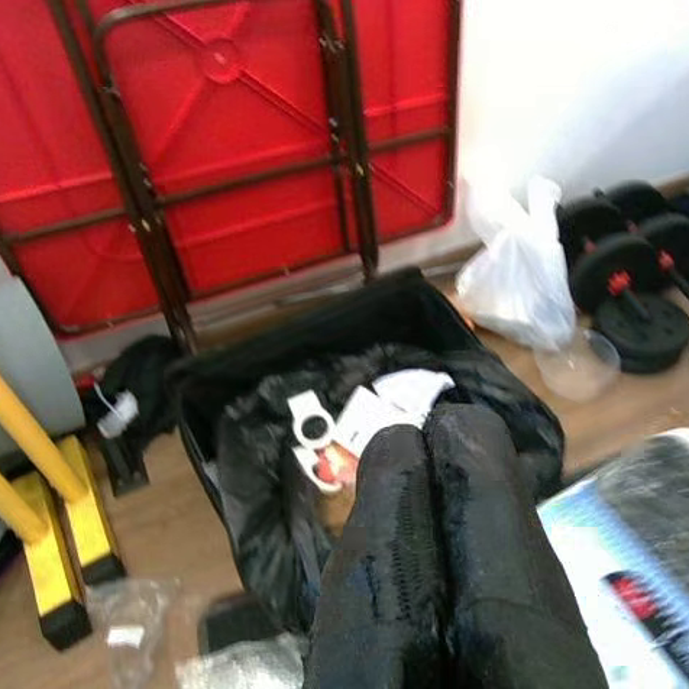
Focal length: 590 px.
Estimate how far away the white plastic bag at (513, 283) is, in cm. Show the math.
True size ≈ 34.4 cm
Endpoints: (503, 188), (520, 342)
Size in pixels = √((520 − 503)² + (342 − 188)²) = 155 px
Depth = focal length × true size / size in pixels = 590 × 34.4 / 155 = 130.9 cm
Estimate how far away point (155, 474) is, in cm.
114.4
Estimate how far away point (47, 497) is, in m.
1.045
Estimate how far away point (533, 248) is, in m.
1.254
